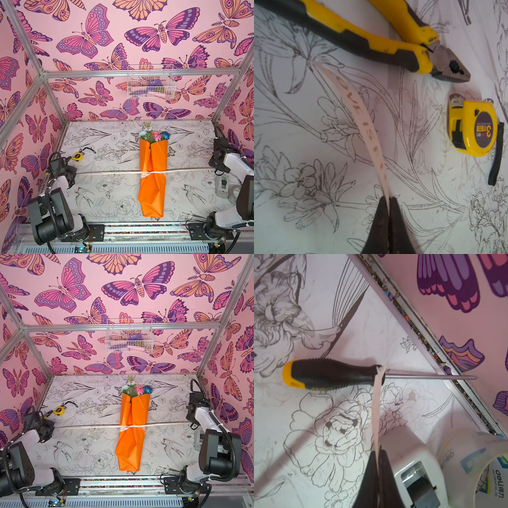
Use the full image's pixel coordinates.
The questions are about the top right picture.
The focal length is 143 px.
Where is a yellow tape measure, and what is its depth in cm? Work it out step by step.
Pixel: (472, 127)
Opposite edges: (467, 154), (476, 101)
Size in the image = √((476 − 467)² + (154 − 101)²) = 54 px
Real size ≈ 5.0 cm
Distance = focal length × real size ÷ size in the image = 143 × 5.0 ÷ 54 = 13.2 cm
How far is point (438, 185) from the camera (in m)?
0.159
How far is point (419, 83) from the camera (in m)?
0.133
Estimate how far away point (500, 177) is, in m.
0.232
